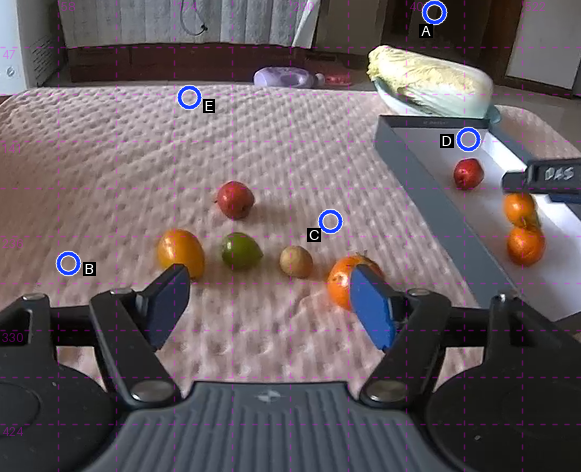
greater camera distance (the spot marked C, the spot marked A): spot marked A
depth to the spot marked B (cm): 27.2
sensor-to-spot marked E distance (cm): 51.0
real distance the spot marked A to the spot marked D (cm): 342.6
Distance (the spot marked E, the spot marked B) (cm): 32.1
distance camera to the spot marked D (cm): 48.5
